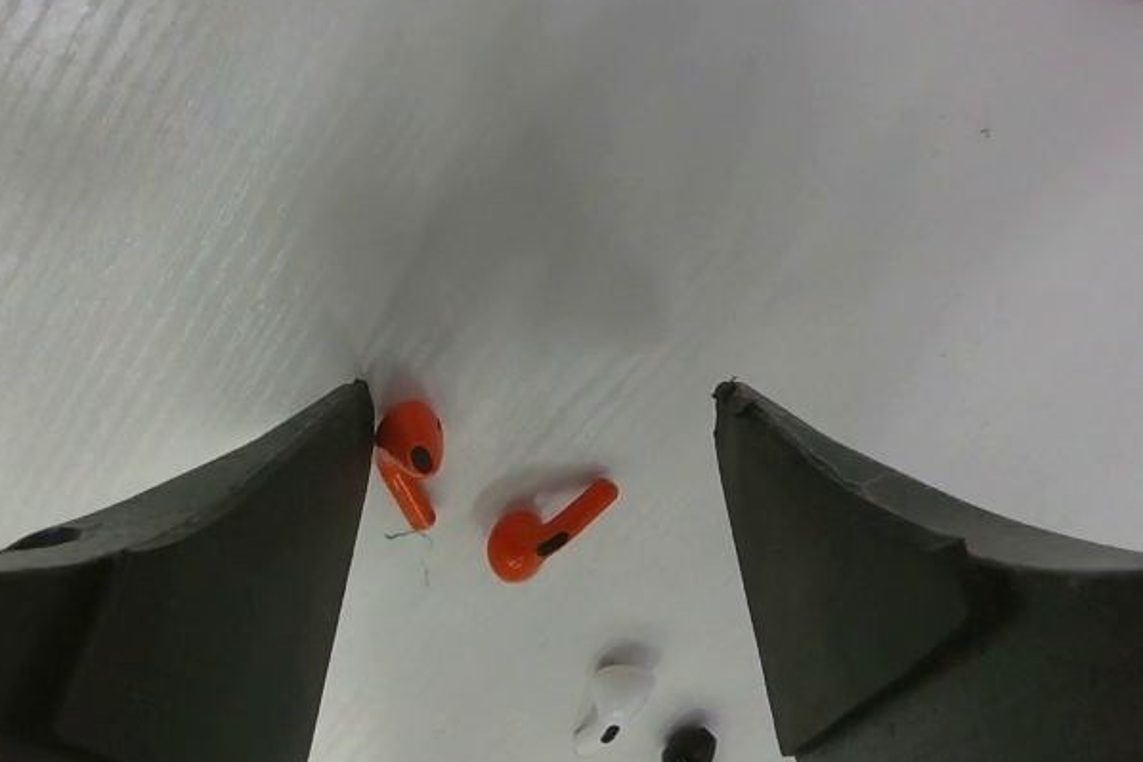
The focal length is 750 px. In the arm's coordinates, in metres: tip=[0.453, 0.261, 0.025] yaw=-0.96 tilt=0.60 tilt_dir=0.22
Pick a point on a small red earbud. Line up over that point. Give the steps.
Small red earbud: at (409, 430)
Spot straight below the gripper: (530, 375)
Gap right in the picture ≈ -0.026 m
Gap up in the picture ≈ -0.007 m
Picture right, in the arm's axes = (cos(yaw), sin(yaw)) = (cos(-0.96), sin(-0.96)) = (0.574, -0.819)
Picture up, in the arm's axes = (-sin(yaw), cos(yaw)) = (0.819, 0.574)
Move = gap right × picture right + gap up × picture up = -0.026 × (0.574, -0.819) + (-0.007) × (0.819, 0.574) = (-0.021, 0.017) m
Goal = tip + move = (0.453, 0.261) + (-0.021, 0.017) = (0.432, 0.278) m
Length of the move = √((-0.021)² + 0.017²) = 0.027 m
Already lined up (within 0.02 m)? 0.027 ≥ 0.02, so no
